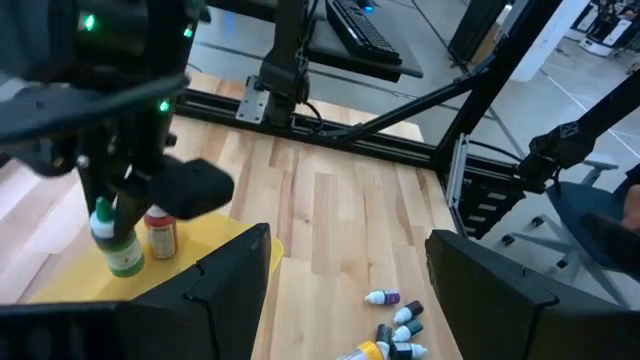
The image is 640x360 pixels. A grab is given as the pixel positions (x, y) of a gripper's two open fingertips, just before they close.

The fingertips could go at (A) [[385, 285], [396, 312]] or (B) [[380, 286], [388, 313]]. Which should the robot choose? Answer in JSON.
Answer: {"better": "B", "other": "blocked"}

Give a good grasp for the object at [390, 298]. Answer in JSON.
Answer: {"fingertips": [[377, 287], [385, 312]]}

